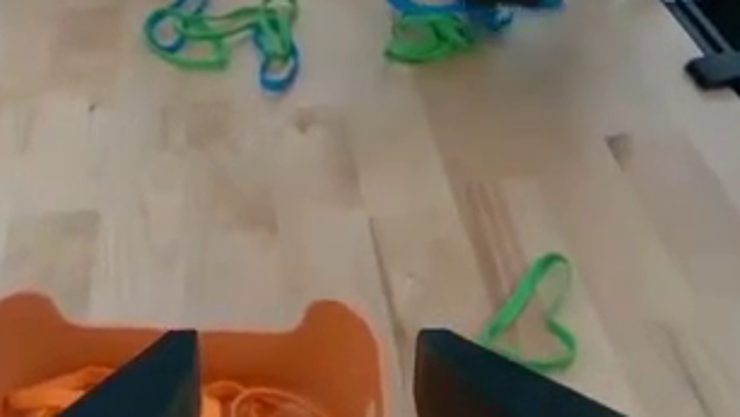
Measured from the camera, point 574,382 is 34.5cm away.
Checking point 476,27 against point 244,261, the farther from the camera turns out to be point 476,27.
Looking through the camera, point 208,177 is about 42.3cm away.
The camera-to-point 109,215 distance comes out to 39.8cm.
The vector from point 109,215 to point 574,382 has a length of 23.9cm.
